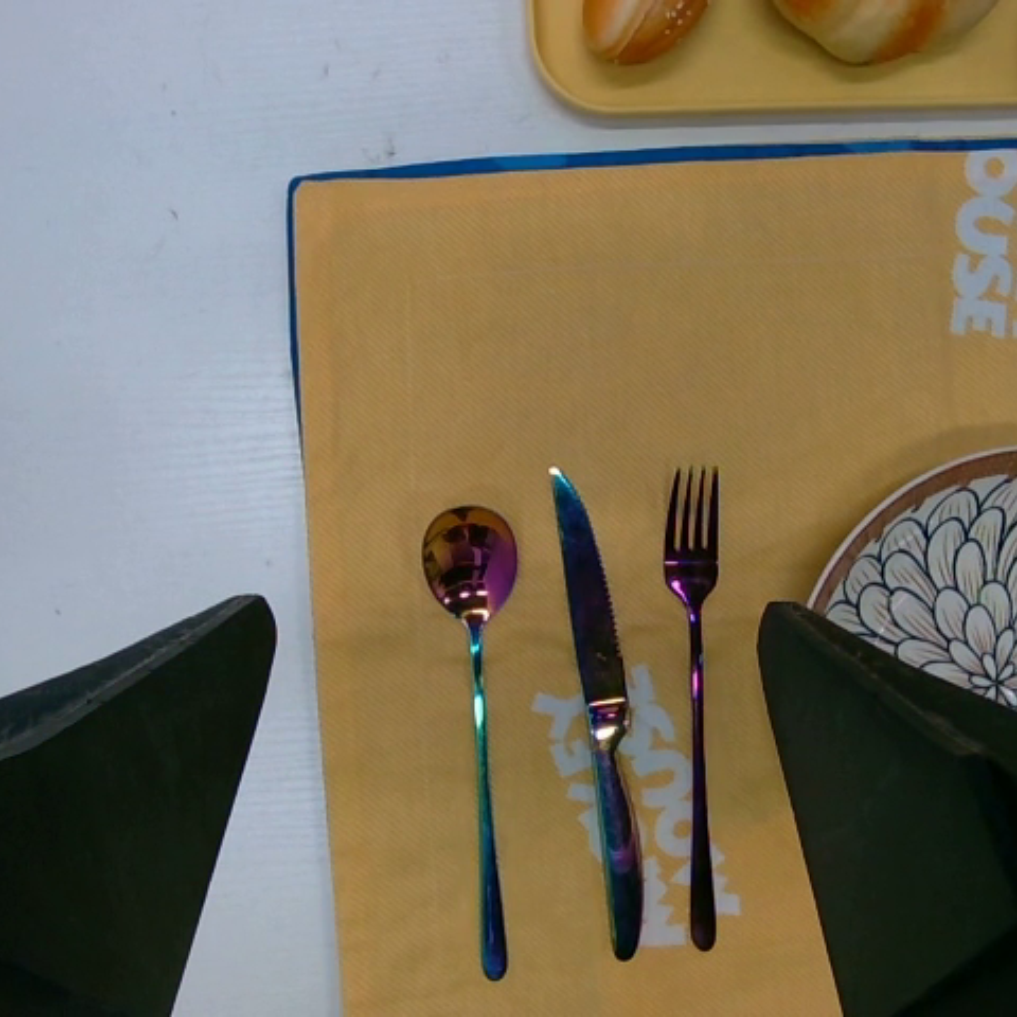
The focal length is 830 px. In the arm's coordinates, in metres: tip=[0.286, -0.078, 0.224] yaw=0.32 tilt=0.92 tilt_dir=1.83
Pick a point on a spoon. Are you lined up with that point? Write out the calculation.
Spoon: at (467, 541)
Where the gripper would land if lowered vertically: (493, 576)
Error right in the image ≈ -0.011 m
Error up in the image ≈ 0.014 m
Image right, in the arm's axes = (cos(yaw), sin(yaw)) = (cos(0.32), sin(0.32)) = (0.949, 0.315)
Image up, in the arm's axes = (-sin(yaw), cos(yaw)) = (-0.315, 0.949)
Move = error right × image right + error up × image up = -0.011 × (0.949, 0.315) + 0.014 × (-0.315, 0.949) = (-0.015, 0.010) m
New position = tip + move = (0.286, -0.078) + (-0.015, 0.010) = (0.271, -0.068) m
Distance to move = √((-0.015)² + 0.010²) = 0.018 m
Lined up (within 0.02 m)? 0.018 < 0.02, so yes
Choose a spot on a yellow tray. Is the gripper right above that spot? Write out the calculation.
Yellow tray: at (746, 62)
Where the gripper would land if lowered vertically: (493, 576)
Error right in the image ≈ 0.108 m
Error up in the image ≈ 0.225 m
Image right, in the arm's axes = (cos(yaw), sin(yaw)) = (cos(0.32), sin(0.32)) = (0.949, 0.315)
Image up, in the arm's axes = (-sin(yaw), cos(yaw)) = (-0.315, 0.949)
Move = error right × image right + error up × image up = 0.108 × (0.949, 0.315) + 0.225 × (-0.315, 0.949) = (0.032, 0.248) m
New position = tip + move = (0.286, -0.078) + (0.032, 0.248) = (0.318, 0.170) m
Distance to move = √(0.032² + 0.248²) = 0.250 m
Lined up (within 0.02 m)? 0.250 ≥ 0.02, so no
